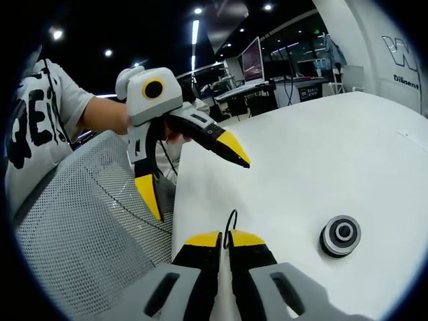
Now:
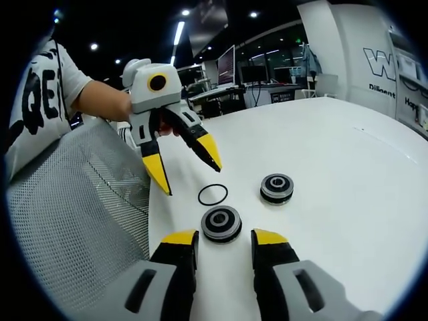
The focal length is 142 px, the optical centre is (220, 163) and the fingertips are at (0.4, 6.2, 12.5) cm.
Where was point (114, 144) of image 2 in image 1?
[124, 160]
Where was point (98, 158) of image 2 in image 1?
[108, 178]
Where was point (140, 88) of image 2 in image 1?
[135, 98]
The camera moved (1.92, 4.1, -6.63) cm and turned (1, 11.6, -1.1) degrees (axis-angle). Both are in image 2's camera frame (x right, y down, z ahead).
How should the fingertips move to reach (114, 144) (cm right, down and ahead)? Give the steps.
Match in image 1: (124, 160)
Lens distortion: too large to triangulate
Depth ≈ 22.7 cm
Right of the camera ≈ -21.7 cm
Down from the camera ≈ -3.9 cm
From the fingertips = (right, down, depth) - fingertips = (-21.7, -3.9, 22.7) - (0.4, 6.2, 12.5) = (-22.1, -10.1, 10.2) cm
Between the fingers? no
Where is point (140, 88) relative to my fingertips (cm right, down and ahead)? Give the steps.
Match in image 1: (135, 98)
Lens distortion: too large to triangulate
Depth ≈ 14.1 cm
Right of the camera ≈ -10.2 cm
Down from the camera ≈ -9.6 cm
From the fingertips = (right, down, depth) - fingertips = (-10.2, -9.6, 14.1) - (0.4, 6.2, 12.5) = (-10.6, -15.8, 1.6) cm
Between the fingers? no
